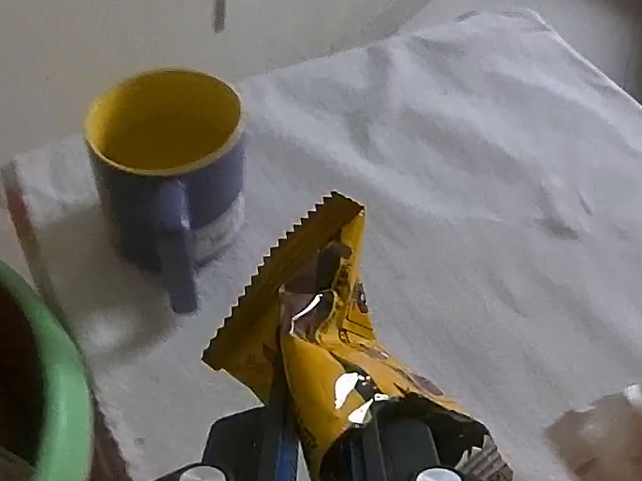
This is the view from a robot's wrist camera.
How many cm is the yellow wrapper from the camera along each axis? The axes are x right, y down, z forward; give signed x, y, z.
(-0.4, 1.6, 10.9)
Determine the vector, in cm, from the camera's origin to the dark blue mug, with components along x right, y down, z forward.
(-9.0, -5.3, 32.2)
